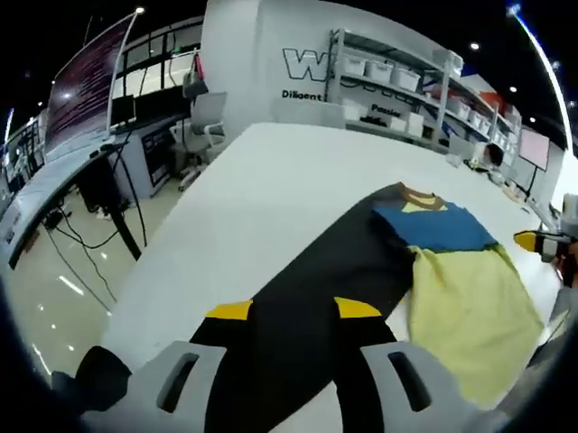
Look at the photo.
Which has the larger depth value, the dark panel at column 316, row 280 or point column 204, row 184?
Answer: Point column 204, row 184.
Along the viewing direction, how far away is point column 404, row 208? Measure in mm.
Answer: Approx. 314 millimeters.
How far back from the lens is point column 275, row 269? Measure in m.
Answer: Approx. 0.199 meters.
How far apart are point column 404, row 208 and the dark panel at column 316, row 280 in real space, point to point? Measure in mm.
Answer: Approx. 243 millimeters.
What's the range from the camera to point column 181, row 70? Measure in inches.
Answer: Approx. 81.6 inches.
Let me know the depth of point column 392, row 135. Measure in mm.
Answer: Approx. 2402 millimeters.
